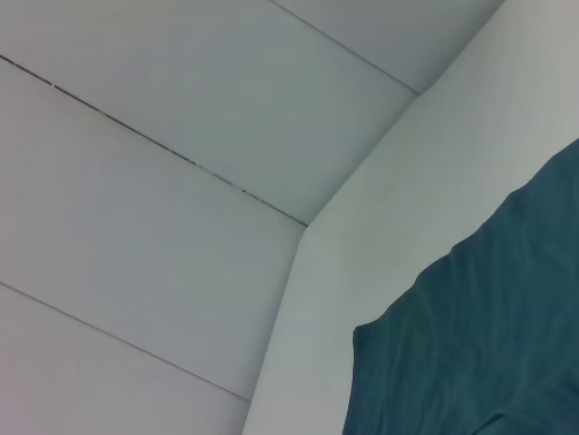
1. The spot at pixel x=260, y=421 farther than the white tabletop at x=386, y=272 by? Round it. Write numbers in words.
eighteen centimetres
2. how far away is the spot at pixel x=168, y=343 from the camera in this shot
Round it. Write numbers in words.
one hundred eleven centimetres
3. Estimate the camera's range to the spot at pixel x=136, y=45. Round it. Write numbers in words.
one hundred thirteen centimetres
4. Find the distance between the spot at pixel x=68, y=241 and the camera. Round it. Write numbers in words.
one hundred twelve centimetres
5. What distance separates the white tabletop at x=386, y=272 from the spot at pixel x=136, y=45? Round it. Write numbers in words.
fifty-seven centimetres
